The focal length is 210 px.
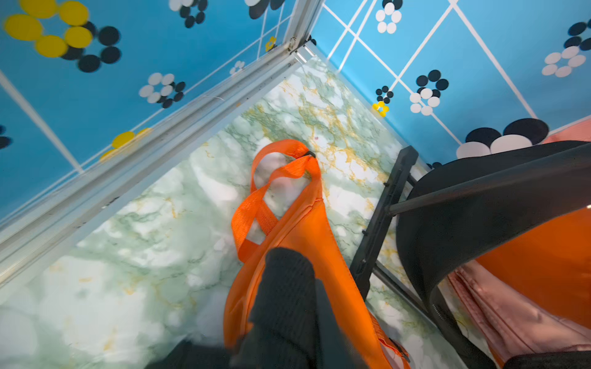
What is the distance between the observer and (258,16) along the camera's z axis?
1.071 ft

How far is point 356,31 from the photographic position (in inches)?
15.68

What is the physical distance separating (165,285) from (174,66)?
24.4 centimetres

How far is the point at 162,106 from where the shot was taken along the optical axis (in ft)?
0.957

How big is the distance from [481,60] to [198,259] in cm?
49.1

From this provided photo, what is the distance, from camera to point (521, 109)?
341mm

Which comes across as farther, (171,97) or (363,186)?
(363,186)

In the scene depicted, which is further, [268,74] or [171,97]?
[268,74]

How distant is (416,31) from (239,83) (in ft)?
1.031

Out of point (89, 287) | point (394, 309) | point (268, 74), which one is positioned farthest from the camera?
point (268, 74)

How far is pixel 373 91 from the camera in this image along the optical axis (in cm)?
45.8

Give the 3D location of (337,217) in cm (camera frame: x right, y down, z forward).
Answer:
(5.4, 6.8, 33.8)

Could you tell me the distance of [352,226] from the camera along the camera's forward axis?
344 mm

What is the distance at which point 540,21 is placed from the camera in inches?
10.66

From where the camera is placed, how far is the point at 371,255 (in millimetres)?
317

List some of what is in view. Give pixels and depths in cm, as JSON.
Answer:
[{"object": "orange bag", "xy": [307, 230], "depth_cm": 27.1}]

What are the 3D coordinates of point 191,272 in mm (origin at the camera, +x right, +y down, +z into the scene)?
(-131, 107, 238)

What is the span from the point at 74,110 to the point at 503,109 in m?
0.585
